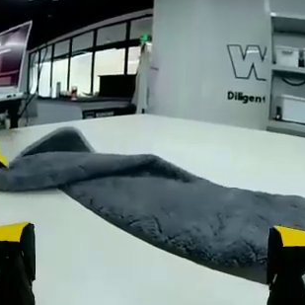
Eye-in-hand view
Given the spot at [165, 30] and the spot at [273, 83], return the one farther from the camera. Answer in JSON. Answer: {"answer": "spot at [165, 30]"}
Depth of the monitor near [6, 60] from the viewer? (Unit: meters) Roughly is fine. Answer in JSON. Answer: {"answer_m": 0.5}
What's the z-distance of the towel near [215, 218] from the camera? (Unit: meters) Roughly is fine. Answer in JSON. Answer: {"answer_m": 0.2}
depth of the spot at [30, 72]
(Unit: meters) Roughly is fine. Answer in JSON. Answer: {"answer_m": 5.7}
